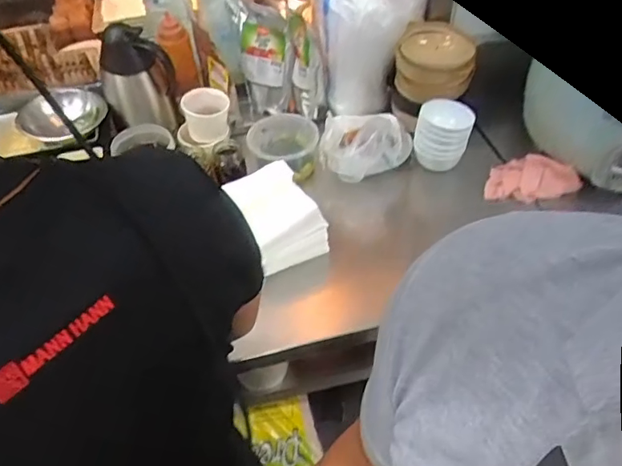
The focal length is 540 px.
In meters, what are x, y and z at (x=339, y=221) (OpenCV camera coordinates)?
(0.059, -0.024, 1.112)

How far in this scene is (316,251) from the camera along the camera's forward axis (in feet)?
3.184

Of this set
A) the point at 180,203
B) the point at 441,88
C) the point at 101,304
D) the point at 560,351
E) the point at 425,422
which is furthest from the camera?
the point at 441,88

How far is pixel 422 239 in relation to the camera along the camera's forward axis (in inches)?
47.37

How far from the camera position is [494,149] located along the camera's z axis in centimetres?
112.7

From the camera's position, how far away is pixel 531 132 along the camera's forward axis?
3.545ft

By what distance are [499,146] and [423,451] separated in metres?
0.952

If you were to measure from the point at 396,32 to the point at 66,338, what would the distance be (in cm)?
97.9

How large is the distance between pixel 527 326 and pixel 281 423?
3.701 feet

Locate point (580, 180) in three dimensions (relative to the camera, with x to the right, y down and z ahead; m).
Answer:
(0.524, -0.102, 1.050)

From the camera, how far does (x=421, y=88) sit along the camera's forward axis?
42.08 inches

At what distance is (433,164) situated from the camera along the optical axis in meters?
1.104

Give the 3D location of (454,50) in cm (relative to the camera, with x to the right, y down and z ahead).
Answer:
(28.4, -36.3, 107.1)

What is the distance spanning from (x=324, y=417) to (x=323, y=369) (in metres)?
0.458

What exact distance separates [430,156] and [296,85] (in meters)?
0.319

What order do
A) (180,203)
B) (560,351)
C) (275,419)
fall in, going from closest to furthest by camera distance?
(560,351), (180,203), (275,419)

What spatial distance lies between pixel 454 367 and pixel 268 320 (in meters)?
0.762

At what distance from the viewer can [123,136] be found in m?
1.132

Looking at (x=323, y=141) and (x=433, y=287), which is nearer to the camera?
(x=433, y=287)

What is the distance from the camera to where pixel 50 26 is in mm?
1419

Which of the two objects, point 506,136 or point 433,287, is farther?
point 506,136

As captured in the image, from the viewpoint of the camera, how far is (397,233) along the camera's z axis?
117.8cm

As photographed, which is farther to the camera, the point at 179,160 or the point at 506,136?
the point at 506,136
